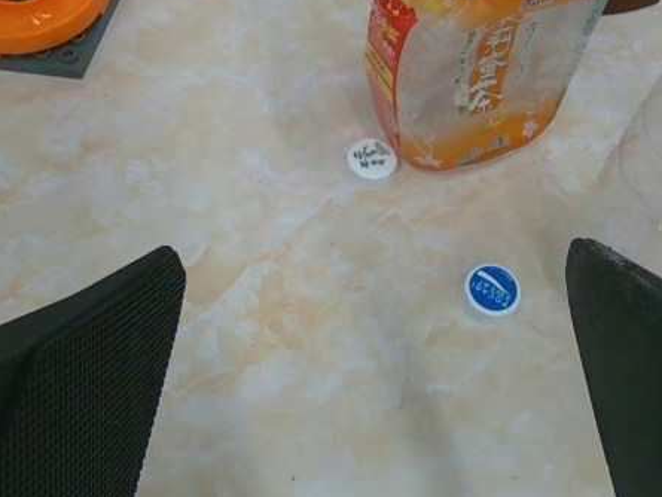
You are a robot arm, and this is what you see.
Suppose the picture is shown in a mirror. Does the blue cap seen at (490, 289) then appear on the left?
A) no B) yes
B)
If the white cap seen at (372, 159) and the blue cap seen at (490, 289) were packed in a box in reverse order from how the photo shows them, which side would the white cap seen at (372, 159) be on, right or left?
A) right B) left
A)
Suppose you tipped the photo onto its side so its top edge faced right. Which of the blue cap seen at (490, 289) or the white cap seen at (372, 159) would sit nearer the left edge?
A) the white cap B) the blue cap
B)
Reading the photo row by row from the top, which of the blue cap seen at (490, 289) or the white cap seen at (372, 159) would you reach first?
A) the blue cap B) the white cap
B)
